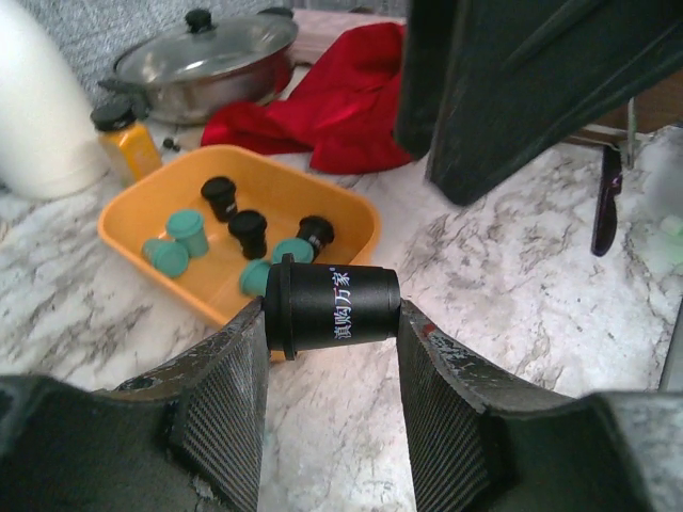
**Question:** What is the longest dimension of the black cup-shaped capsule at (248,226)?
[A] 4.6 cm
[B] 3.1 cm
**Answer:** [A]

**Question:** For a two-finger grasp, how wide is the black cup-shaped capsule at (248,226)? In cm, please.
**Answer:** 3.0 cm

**Question:** How far is the red cloth at (337,116) away from the black cup-shaped capsule at (248,226)?
[A] 25.0 cm
[B] 42.6 cm
**Answer:** [A]

**Question:** How much distance separates the camera from the black cup-shaped capsule at (248,226)?
[A] 38.1 cm
[B] 311.6 cm
[C] 76.8 cm
[D] 154.7 cm
**Answer:** [A]

